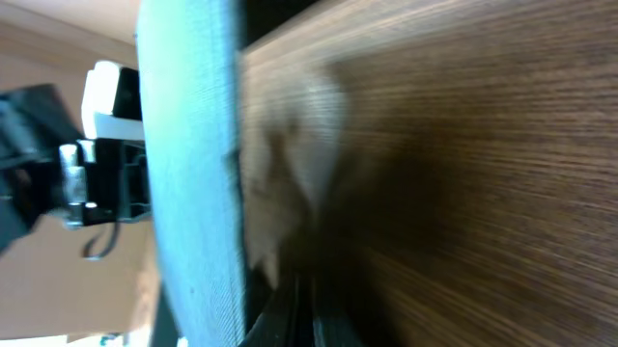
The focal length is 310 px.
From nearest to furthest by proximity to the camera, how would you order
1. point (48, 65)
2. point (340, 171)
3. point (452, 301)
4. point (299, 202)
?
point (452, 301), point (340, 171), point (299, 202), point (48, 65)

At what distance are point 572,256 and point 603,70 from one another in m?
0.06

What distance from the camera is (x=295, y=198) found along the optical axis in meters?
0.24

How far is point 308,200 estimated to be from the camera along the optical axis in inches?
8.99

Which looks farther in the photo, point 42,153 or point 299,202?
point 42,153

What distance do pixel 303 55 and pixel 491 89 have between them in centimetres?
16.8

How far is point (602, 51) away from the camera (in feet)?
0.34

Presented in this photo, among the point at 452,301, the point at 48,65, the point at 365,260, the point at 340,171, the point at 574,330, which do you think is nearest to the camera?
the point at 574,330

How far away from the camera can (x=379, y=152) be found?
177 mm

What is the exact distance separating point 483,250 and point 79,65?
2.873ft

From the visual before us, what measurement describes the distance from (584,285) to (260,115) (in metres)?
0.28

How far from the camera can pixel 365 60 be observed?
0.20 metres

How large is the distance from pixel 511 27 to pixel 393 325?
0.14 m

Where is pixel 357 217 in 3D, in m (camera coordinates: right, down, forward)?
(0.030, 0.026, 0.184)

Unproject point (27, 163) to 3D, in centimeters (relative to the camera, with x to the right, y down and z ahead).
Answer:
(-23.7, -0.8, 26.4)

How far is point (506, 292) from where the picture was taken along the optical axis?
0.12 m

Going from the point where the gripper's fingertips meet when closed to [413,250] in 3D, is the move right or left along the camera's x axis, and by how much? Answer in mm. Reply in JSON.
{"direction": "right", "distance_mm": 52}

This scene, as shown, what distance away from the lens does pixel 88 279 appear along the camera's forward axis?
750 mm

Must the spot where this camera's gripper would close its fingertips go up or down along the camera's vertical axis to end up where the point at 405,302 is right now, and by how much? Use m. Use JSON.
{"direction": "down", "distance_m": 0.028}

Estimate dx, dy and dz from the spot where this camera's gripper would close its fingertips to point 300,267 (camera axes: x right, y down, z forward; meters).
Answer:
(-0.004, 0.034, 0.130)

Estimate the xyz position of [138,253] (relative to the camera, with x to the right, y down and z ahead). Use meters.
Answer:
(-0.431, 0.208, 0.802)

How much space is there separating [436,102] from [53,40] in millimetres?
855

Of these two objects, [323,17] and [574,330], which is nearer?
[574,330]

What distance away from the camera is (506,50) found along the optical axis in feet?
0.42

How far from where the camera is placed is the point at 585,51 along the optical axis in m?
0.10

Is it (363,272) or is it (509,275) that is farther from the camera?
(363,272)

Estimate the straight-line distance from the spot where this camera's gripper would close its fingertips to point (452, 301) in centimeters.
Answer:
7.5
